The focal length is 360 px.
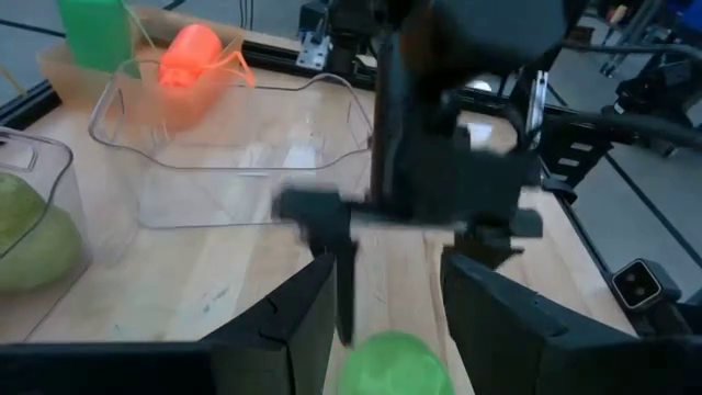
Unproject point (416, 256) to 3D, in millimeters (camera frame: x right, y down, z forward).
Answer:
(69, 61, 396)

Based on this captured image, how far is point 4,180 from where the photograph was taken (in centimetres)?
24.2

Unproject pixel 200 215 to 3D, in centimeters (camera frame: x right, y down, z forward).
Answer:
(-16.3, 1.5, 37.6)

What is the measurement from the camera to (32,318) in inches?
10.59

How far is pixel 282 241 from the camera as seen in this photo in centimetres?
37.4

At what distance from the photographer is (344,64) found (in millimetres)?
665

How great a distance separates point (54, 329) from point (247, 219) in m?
0.180

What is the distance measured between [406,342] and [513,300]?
194 mm

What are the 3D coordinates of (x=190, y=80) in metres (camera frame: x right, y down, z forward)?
(-0.214, -0.158, 0.462)

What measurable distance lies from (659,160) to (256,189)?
313.0cm

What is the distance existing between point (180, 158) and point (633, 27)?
454.0 cm

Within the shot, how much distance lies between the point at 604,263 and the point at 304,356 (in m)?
0.509

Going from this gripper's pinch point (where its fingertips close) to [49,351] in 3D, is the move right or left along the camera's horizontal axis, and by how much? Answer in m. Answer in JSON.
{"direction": "left", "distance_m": 0.040}

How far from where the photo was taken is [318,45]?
28.55 inches

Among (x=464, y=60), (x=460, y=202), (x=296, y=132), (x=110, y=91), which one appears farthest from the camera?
(x=296, y=132)

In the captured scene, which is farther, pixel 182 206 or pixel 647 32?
pixel 647 32

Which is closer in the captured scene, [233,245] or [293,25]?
[233,245]

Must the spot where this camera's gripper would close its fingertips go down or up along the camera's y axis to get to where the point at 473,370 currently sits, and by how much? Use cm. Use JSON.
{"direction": "down", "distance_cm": 2.1}

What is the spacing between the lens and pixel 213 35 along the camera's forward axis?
56.9cm

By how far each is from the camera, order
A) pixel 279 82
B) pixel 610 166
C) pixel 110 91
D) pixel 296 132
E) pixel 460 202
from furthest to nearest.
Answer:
1. pixel 610 166
2. pixel 279 82
3. pixel 296 132
4. pixel 110 91
5. pixel 460 202

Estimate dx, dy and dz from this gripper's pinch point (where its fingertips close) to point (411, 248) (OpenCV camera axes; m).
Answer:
(0.056, 0.035, 0.294)

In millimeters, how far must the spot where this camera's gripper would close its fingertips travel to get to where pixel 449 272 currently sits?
20

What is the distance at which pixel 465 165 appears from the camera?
18.5 cm

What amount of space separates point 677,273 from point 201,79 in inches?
84.07

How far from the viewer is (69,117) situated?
45.0 centimetres

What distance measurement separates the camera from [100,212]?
0.354m

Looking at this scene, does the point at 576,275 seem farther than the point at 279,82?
No
